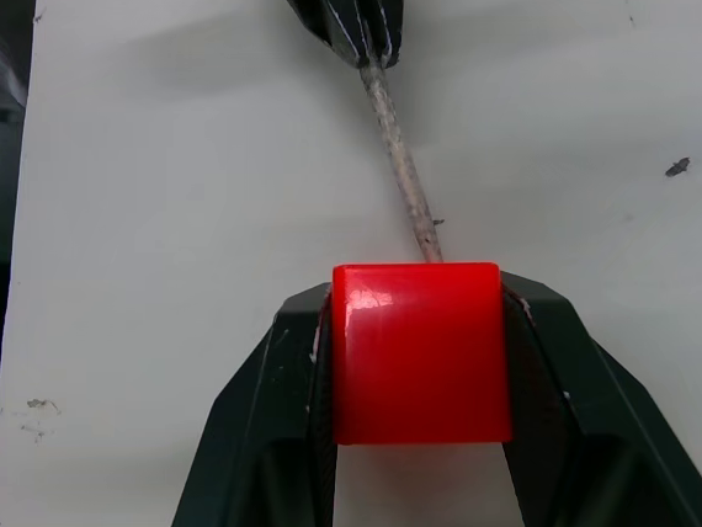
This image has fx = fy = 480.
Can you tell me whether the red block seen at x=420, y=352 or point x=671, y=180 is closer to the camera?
red block seen at x=420, y=352
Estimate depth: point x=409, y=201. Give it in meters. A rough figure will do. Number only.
0.11
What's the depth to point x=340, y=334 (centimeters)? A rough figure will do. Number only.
8
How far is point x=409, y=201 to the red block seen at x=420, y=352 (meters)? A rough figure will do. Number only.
0.04
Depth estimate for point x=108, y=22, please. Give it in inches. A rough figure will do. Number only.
6
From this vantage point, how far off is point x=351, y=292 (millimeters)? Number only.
82
